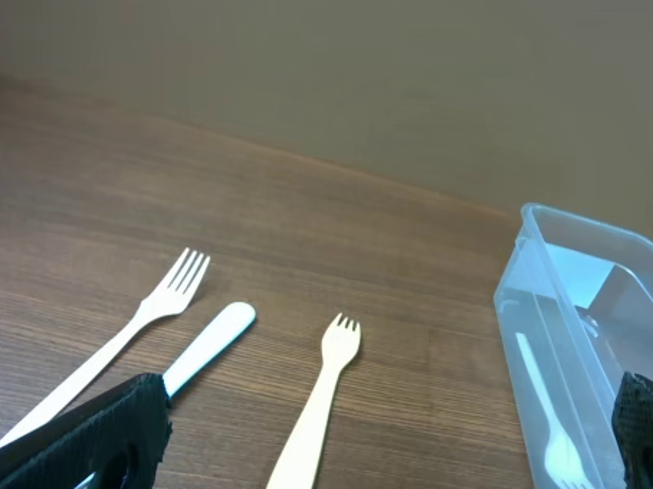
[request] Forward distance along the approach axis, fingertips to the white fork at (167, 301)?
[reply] 20.2 cm or so.
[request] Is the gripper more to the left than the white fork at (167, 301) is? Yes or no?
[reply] No.
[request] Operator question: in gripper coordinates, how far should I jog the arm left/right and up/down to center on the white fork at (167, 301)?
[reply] The gripper should go 15.9 cm to the left and 11.7 cm down.
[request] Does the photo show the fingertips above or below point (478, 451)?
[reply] The fingertips appear above point (478, 451) in the photo.
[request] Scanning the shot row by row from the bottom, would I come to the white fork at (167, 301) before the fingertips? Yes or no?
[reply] No.
